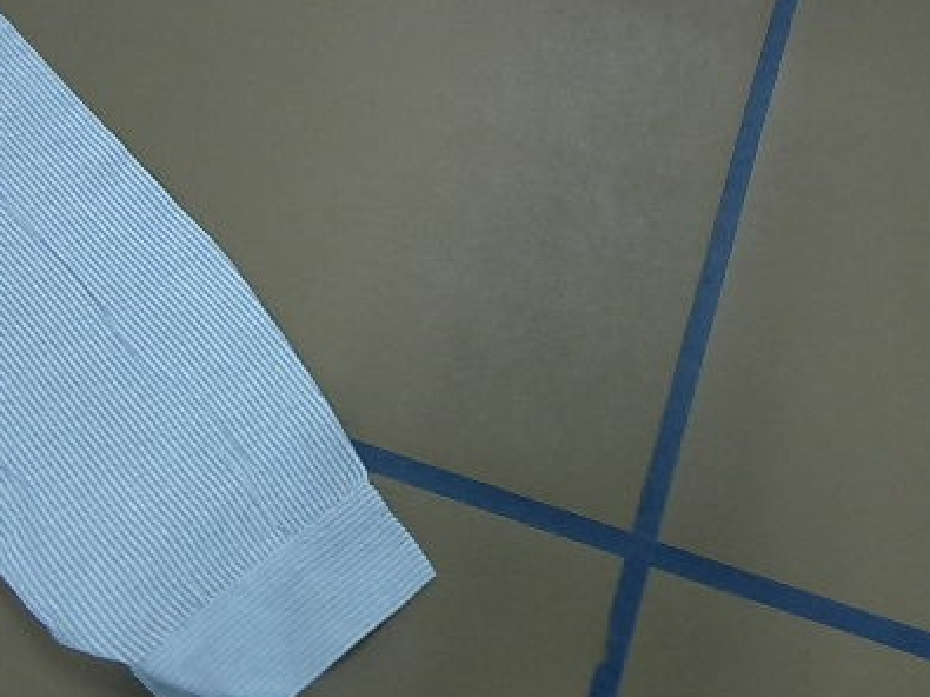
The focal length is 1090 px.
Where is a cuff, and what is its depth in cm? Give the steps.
Pixel: (351, 568)
Edges: (247, 573), (326, 667)
Span in the image = sqrt((326 - 247)^2 + (667 - 573)^2) = 123 px
Physical span ≈ 4.4 cm
Distance = focal length * physical span / span in the image = 1090 * 4.4 / 123 = 39.0 cm
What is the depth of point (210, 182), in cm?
45.6
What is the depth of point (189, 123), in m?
0.465
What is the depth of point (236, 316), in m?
0.432
